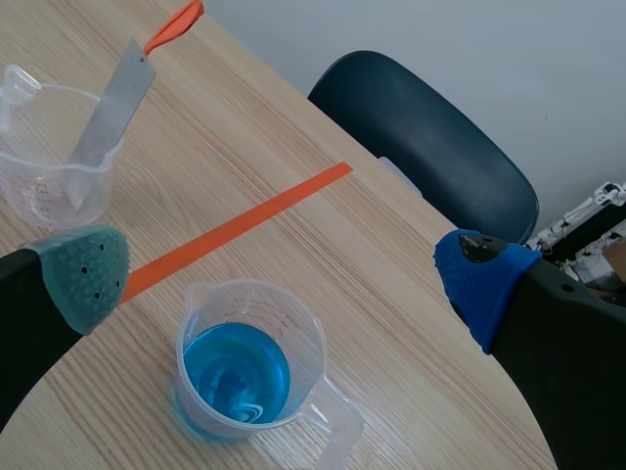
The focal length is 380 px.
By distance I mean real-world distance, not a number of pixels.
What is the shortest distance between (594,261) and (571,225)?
11.30 inches

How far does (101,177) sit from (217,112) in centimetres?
25.1

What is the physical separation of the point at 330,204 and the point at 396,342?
7.13 inches

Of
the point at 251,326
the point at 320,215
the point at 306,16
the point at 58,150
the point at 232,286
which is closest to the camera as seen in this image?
the point at 232,286

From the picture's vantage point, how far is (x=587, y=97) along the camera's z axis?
1.231 meters

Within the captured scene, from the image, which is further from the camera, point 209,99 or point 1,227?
point 209,99

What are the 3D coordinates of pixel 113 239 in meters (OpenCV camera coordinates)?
(-0.055, 0.002, 0.101)

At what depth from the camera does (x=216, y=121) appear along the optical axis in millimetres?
483

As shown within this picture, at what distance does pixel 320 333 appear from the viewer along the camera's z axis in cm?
25.3

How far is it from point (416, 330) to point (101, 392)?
28.9 cm

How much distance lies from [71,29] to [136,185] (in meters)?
0.273

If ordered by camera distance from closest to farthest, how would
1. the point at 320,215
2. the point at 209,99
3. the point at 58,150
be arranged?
the point at 58,150 → the point at 320,215 → the point at 209,99

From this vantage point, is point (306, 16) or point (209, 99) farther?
point (306, 16)

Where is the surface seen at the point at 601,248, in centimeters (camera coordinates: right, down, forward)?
(126.0, 6.8, 169.0)

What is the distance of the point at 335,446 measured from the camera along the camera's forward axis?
0.953 feet

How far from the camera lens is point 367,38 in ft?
3.761

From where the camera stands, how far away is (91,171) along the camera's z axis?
0.857ft

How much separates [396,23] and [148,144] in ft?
3.180

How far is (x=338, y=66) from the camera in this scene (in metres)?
0.665

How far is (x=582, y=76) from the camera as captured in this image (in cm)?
118.7

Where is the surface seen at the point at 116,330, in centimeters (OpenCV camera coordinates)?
(-15.3, 7.3, 28.6)

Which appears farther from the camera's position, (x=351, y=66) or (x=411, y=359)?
(x=351, y=66)

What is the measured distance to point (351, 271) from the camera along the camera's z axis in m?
0.417
